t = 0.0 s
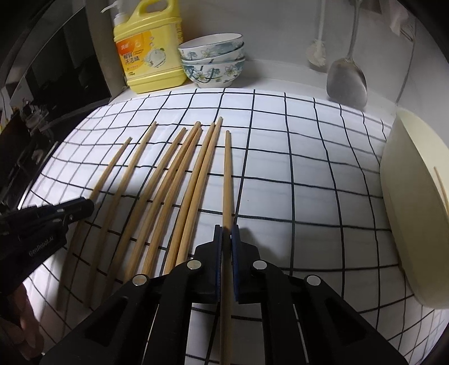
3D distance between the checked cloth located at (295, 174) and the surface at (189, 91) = 21.6 cm.
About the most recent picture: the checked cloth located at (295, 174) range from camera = 15.9 cm.
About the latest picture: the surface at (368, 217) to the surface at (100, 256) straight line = 25.6 cm.
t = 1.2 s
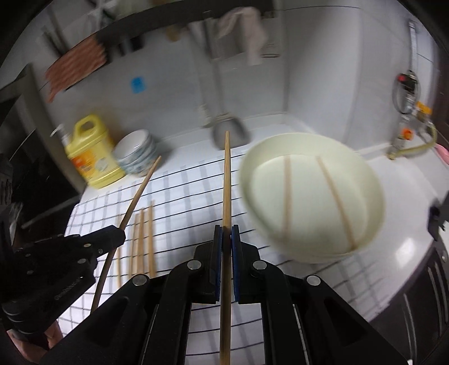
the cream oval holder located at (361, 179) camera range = 28.8 cm.
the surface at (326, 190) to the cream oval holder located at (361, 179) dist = 9.6 cm.
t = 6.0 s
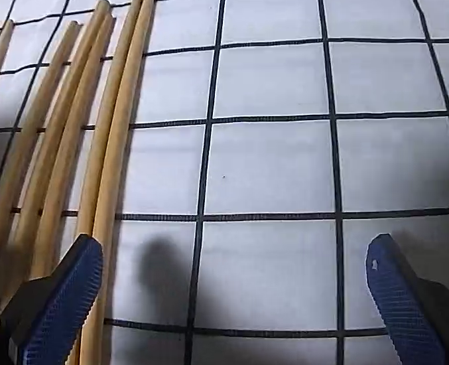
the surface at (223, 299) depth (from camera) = 12.8 cm.
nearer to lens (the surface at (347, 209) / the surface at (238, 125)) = The surface at (347, 209).
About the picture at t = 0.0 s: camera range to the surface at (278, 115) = 21.2 cm.
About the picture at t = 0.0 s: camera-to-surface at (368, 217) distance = 12.7 cm.
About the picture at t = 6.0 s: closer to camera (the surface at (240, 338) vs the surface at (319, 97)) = The surface at (240, 338).
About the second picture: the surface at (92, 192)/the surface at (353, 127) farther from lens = The surface at (92, 192).
